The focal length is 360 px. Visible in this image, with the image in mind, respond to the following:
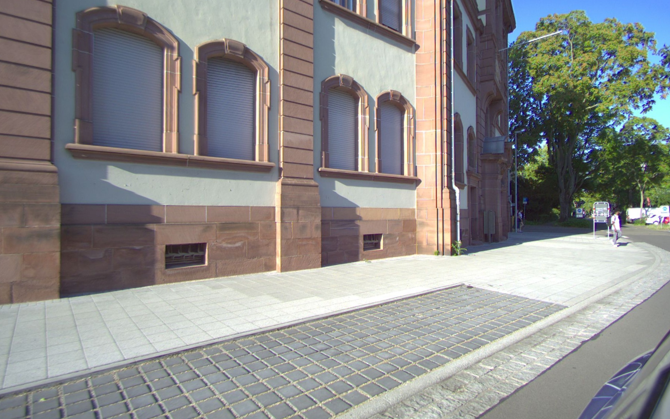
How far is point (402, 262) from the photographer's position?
9.73 meters

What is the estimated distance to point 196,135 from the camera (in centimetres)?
732

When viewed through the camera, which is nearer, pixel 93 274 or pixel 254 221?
pixel 93 274

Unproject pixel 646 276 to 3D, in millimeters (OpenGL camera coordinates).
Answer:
(7273, -1501, -8554)

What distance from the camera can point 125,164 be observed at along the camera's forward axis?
6.56 metres

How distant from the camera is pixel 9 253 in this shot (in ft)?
17.6

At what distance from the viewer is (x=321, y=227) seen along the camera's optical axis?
30.0ft

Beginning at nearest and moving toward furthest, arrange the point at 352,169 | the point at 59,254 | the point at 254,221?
the point at 59,254
the point at 254,221
the point at 352,169

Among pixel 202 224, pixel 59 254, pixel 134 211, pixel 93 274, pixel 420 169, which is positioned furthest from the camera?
pixel 420 169

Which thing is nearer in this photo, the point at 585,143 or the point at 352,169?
the point at 352,169

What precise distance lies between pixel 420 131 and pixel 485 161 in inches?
280

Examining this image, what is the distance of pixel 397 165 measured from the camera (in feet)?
38.0

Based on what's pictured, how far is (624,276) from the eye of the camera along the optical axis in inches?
324

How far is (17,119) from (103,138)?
125 cm

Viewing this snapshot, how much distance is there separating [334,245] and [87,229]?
5.50 m

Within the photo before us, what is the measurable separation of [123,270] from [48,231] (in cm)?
130

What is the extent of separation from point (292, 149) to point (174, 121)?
2.72m

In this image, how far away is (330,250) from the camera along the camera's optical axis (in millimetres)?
9454

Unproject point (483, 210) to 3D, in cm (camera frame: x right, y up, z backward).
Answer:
(683, -2, -1673)

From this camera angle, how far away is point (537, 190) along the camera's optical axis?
150ft

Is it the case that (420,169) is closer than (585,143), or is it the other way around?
(420,169)

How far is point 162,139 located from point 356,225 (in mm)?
5295

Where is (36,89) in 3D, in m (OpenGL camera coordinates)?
(-4.82, 1.86, -5.68)
